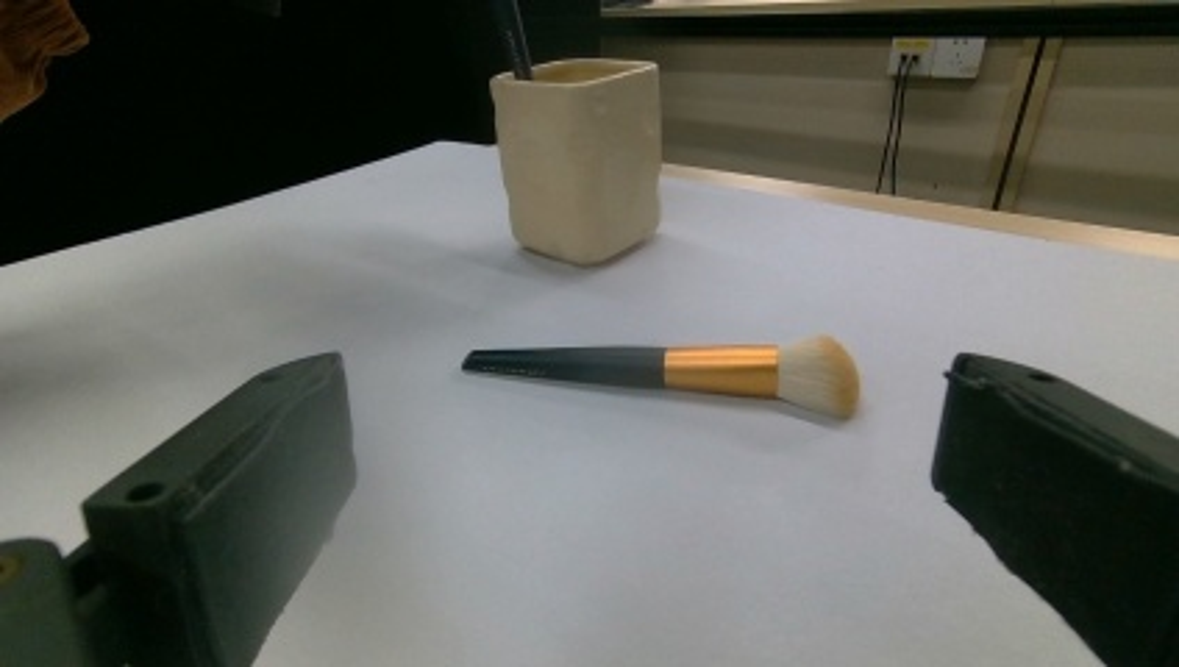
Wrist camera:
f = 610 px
Which one is more distant from the lens: the cream square cup @ <579, 129> or the makeup brush @ <805, 373>?
=> That would be the cream square cup.
